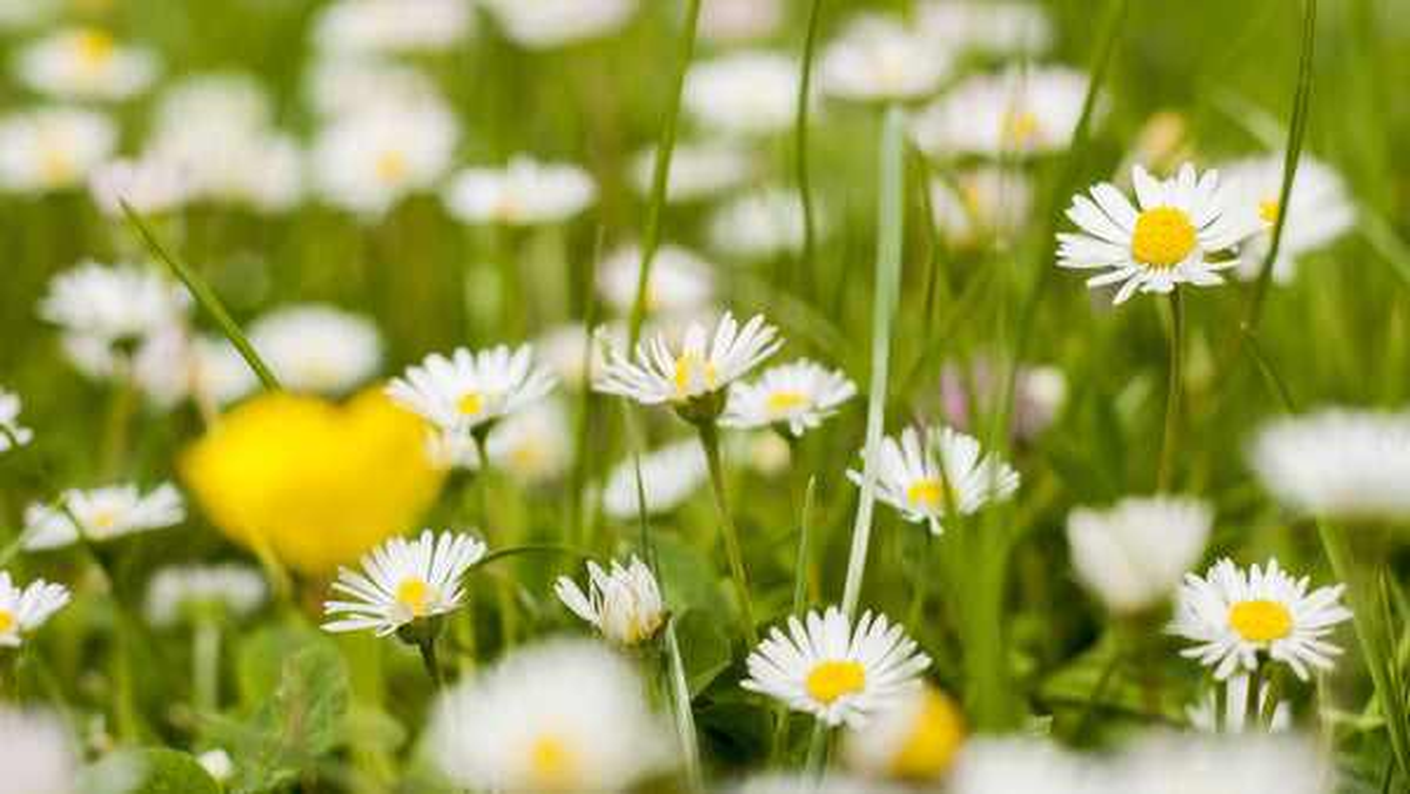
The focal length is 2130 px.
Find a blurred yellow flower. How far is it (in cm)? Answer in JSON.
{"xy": [313, 475], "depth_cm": 21.9}
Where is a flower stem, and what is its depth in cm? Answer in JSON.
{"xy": [729, 529], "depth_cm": 24.7}
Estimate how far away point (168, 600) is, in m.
0.327
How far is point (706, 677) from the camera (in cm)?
25.3
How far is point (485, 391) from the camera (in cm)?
26.9
